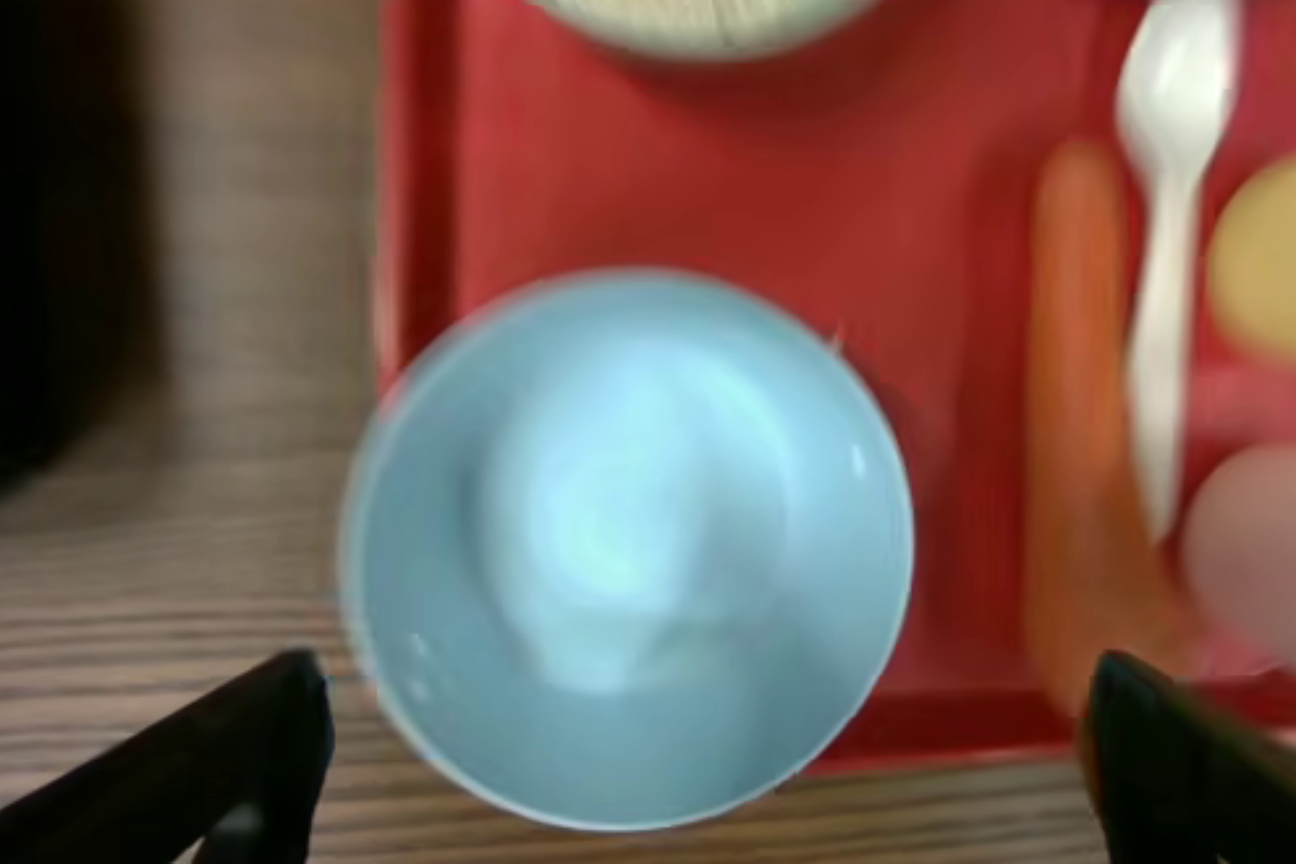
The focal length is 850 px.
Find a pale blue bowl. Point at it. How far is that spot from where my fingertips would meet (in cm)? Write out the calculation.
Where the fingertips would meet: at (704, 696), depth ≈ 9.5 cm
Pale blue bowl: at (627, 551), depth ≈ 22.3 cm
Forward = object depth − fingertip depth = 22.3 − 9.5 = 12.8 cm
Right of the fingertips ≈ -2.2 cm
Down from the fingertips ≈ 0.7 cm
Total distance = √(forward² + right² + down²) = √(12.8² + (-2.2)² + 0.7²) = 13.0 cm
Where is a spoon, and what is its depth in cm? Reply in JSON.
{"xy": [1187, 48], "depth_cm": 23.1}
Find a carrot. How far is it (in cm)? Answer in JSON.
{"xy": [1106, 600], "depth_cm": 21.3}
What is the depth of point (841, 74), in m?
0.226
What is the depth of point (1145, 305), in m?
0.236
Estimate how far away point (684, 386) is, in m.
0.219
